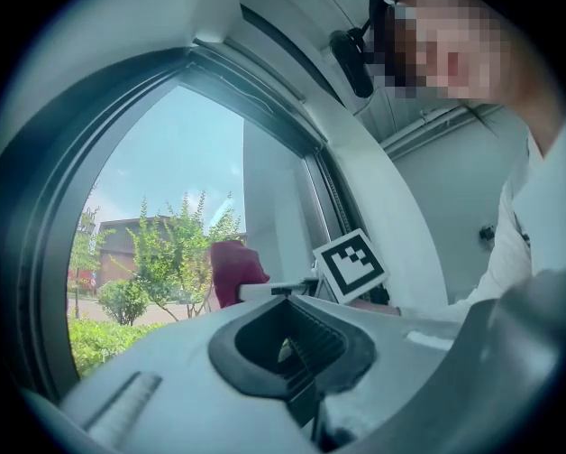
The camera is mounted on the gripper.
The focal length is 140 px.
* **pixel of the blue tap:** can't see any blue tap
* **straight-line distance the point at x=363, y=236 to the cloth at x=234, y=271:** 17.8cm
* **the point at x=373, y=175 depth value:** 50.0cm
